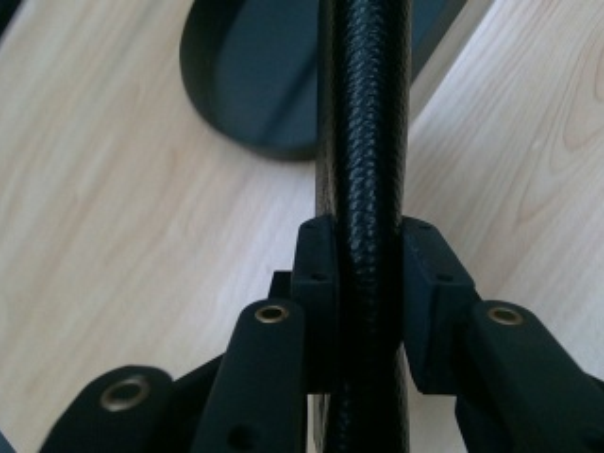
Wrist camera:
If I'm looking through this camera, how far away is the black braided rod at pixel x=363, y=121?

3.7 inches

From the viewpoint of this shot, is the surface at x=572, y=344 under 3 inches away?

nope

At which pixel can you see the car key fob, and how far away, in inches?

I can't see the car key fob here.

From this vantage point, how far off is the surface at x=102, y=268?

12.2 inches

